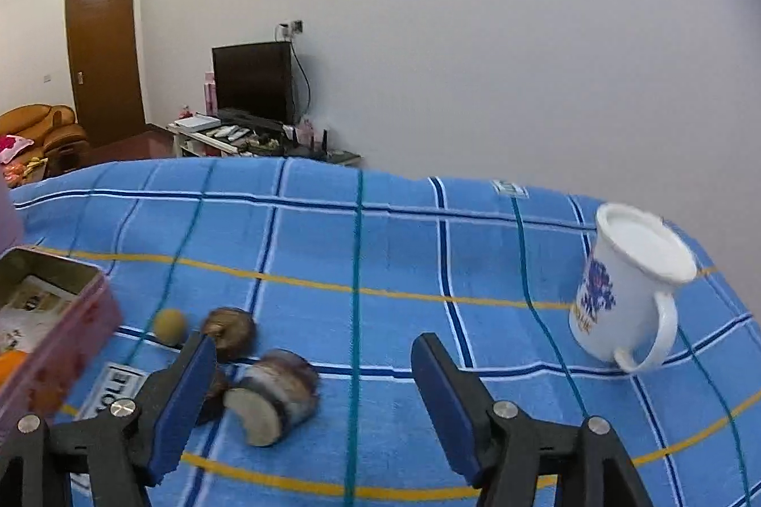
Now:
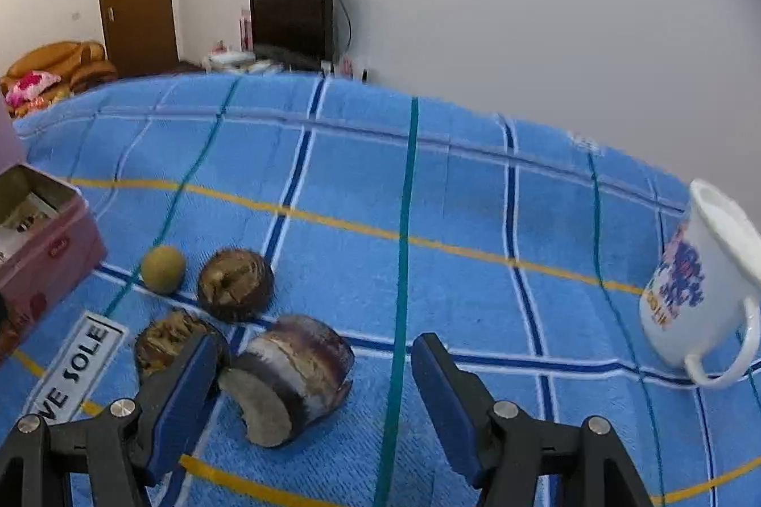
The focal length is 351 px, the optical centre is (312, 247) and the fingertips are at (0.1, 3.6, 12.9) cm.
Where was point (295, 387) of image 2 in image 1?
[280, 397]
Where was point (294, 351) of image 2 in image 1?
[277, 373]
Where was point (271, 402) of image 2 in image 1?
[264, 410]
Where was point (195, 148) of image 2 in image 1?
[183, 225]
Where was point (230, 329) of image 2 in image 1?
[227, 367]
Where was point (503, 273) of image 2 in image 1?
[440, 307]
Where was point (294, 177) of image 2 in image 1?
[266, 247]
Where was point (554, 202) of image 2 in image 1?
[483, 244]
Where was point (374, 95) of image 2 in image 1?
[327, 173]
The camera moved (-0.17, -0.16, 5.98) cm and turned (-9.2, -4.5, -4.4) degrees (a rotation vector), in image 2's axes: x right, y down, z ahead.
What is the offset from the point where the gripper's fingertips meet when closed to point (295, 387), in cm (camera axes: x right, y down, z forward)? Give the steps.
In image 1: (280, 397)
Lens distortion: too large to triangulate
Estimated depth: about 11.2 cm
Right of the camera: about -0.6 cm
Down from the camera: about 4.8 cm
From the fingertips = (right, down, depth) - fingertips = (-0.6, 4.8, 11.2) - (0.1, 3.6, 12.9) = (-0.7, 1.2, -1.7) cm
Between the fingers? yes
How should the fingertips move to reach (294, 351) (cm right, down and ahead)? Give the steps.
In image 1: (277, 373)
Lens distortion: too large to triangulate
Estimated depth: about 12.0 cm
Right of the camera = (x - centre x) * depth / focal length = (294 - 312) * 12.0 / 351 = -0.6 cm
Down from the camera = (y - centre y) * depth / focal length = (351 - 247) * 12.0 / 351 = 3.6 cm
From the fingertips = (right, down, depth) - fingertips = (-0.6, 3.6, 12.0) - (0.1, 3.6, 12.9) = (-0.7, 0.0, -0.9) cm
Between the fingers? yes
